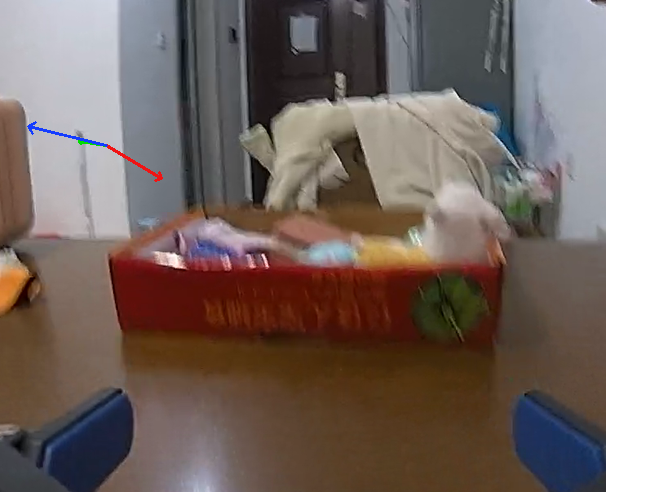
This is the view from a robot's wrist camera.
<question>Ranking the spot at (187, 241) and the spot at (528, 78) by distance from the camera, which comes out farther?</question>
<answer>the spot at (528, 78)</answer>
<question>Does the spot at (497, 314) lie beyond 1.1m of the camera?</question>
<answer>no</answer>
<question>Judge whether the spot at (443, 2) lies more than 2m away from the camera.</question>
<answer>yes</answer>
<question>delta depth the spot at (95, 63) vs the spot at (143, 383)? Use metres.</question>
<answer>2.45m</answer>
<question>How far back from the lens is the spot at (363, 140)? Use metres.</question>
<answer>1.32m</answer>
